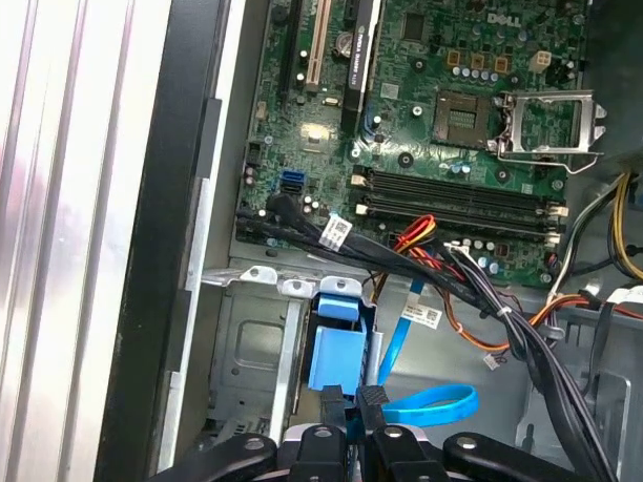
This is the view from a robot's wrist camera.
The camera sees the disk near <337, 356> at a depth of 17.2 centimeters.
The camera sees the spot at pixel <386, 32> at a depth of 32.4 centimeters.
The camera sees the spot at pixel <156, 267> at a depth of 15.6 centimeters.
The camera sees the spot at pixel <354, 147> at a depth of 31.8 centimeters.
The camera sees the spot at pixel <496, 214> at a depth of 31.0 centimeters.
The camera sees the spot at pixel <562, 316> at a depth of 29.0 centimeters.
